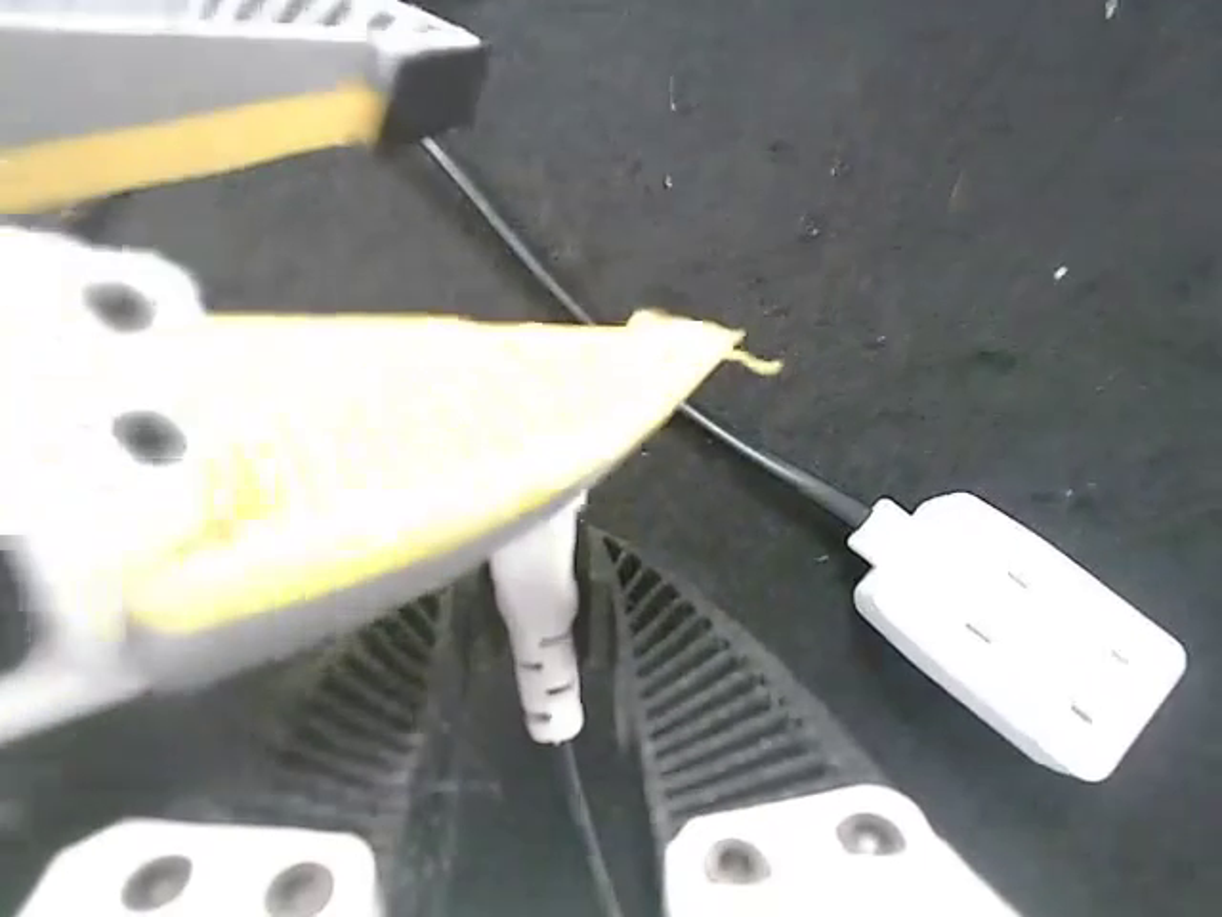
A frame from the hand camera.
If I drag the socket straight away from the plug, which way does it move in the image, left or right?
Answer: right
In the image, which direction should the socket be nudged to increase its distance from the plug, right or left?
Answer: right
